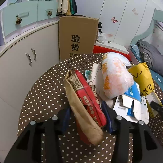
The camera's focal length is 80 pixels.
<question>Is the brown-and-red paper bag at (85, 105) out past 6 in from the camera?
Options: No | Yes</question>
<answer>No</answer>
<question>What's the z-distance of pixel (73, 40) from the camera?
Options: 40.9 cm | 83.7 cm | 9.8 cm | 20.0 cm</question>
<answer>83.7 cm</answer>
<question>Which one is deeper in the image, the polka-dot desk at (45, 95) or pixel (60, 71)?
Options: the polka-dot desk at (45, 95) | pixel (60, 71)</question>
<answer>pixel (60, 71)</answer>
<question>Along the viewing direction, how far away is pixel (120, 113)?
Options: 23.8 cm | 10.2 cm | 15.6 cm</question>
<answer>10.2 cm</answer>
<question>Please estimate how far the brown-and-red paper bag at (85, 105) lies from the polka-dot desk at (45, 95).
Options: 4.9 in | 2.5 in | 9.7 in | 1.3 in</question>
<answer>4.9 in</answer>
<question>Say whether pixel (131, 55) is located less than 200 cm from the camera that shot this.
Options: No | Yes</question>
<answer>Yes</answer>
